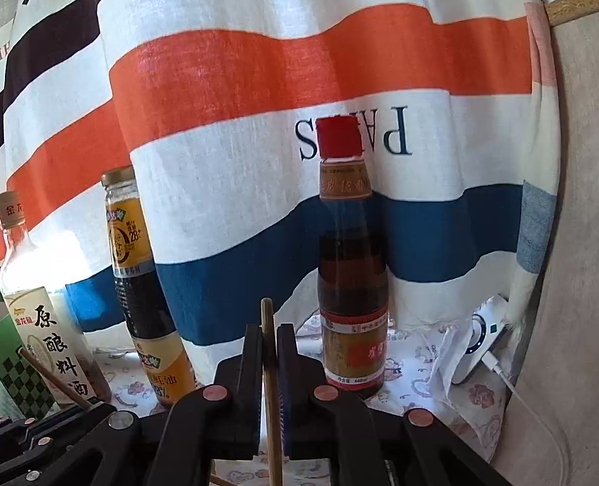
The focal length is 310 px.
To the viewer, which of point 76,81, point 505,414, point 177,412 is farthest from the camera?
point 505,414

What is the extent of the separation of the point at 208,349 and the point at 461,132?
0.253m

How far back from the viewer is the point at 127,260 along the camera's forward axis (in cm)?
21.8

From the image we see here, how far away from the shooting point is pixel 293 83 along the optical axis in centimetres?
22.9

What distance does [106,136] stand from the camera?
0.217 m

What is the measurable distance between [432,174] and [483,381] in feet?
0.740

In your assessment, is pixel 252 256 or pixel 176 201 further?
pixel 252 256

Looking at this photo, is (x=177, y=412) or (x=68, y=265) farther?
(x=68, y=265)

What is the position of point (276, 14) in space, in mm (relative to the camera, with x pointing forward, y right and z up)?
(204, -14, 193)

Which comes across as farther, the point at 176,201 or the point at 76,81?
the point at 76,81

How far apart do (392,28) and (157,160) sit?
0.575 feet

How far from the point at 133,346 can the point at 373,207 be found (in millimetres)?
300

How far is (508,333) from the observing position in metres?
0.238

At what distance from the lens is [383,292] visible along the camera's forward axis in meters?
0.248

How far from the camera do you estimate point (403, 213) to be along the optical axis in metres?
0.214

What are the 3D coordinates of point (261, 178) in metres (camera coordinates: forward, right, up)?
(0.205, -0.026, 0.045)

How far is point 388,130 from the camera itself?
19.7 centimetres

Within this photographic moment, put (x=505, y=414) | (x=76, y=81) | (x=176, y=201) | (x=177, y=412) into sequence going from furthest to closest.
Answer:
(x=505, y=414)
(x=76, y=81)
(x=176, y=201)
(x=177, y=412)

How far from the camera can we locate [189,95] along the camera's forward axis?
15.6 cm

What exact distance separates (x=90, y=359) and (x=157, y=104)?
0.271 metres

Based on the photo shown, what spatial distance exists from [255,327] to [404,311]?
0.552ft

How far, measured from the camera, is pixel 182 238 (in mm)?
179

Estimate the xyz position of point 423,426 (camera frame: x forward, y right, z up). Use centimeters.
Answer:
(6.4, 3.3, -4.6)
